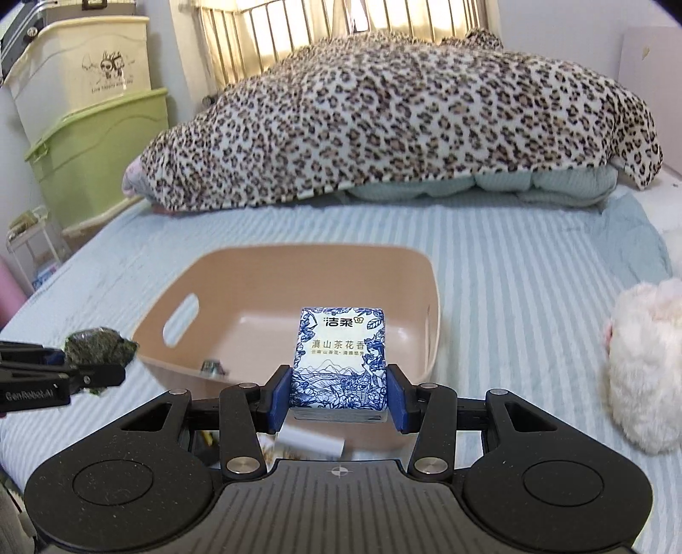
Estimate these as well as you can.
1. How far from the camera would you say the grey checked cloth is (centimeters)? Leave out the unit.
grey checked cloth not found
2. What's the depth of the white box at (309, 445) in this frame (centimeters)? Leave out the unit.
25.4
3. Please determine whether the blue-and-white tissue pack is closer to the camera than the point at (317, 503). (Y/N)
N
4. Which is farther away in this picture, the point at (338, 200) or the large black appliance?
no large black appliance in this image
